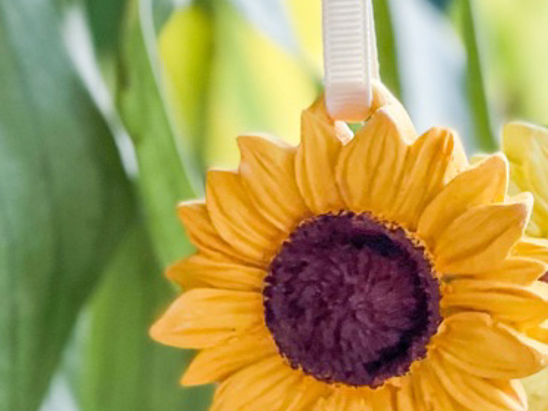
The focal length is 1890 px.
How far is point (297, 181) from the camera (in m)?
0.28
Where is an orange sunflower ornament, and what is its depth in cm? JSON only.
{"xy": [362, 296], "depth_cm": 27.2}
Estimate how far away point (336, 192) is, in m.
0.27
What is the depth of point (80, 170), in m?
0.33
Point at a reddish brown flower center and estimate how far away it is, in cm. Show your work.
Position in the image: (352, 299)
Endpoints: (279, 250), (424, 349)
Apparent span = sqrt((424 - 279)**2 + (349 - 250)**2) = 176 px
True span ~ 2.5 cm
Distance = focal length * true span / apparent span = 1890 * 2.5 / 176 = 26.8 cm
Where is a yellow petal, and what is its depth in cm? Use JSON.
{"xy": [491, 346], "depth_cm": 27.3}
